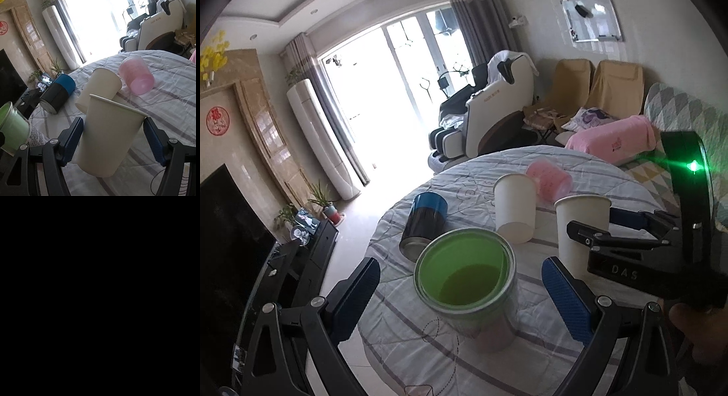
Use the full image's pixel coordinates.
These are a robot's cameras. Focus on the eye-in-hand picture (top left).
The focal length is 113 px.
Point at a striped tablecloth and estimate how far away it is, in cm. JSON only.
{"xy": [188, 104], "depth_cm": 16.1}
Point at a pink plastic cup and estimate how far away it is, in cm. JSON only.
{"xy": [136, 77], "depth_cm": 19.7}
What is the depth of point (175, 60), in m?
0.27
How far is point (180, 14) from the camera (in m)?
1.26
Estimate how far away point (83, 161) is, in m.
0.10
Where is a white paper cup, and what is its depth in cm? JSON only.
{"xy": [107, 137], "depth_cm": 9.7}
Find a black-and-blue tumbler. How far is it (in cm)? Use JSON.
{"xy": [58, 93], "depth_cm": 26.9}
